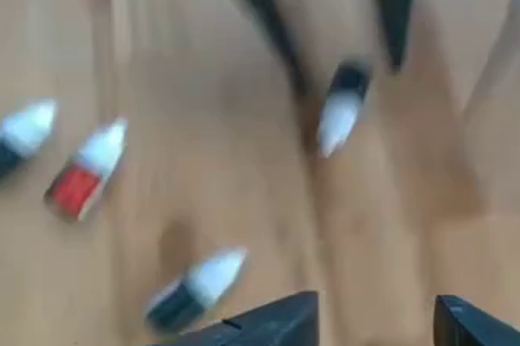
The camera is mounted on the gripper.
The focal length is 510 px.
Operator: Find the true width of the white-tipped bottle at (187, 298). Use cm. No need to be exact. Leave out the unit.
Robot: 2
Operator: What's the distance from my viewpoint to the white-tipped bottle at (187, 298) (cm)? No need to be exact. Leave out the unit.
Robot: 21
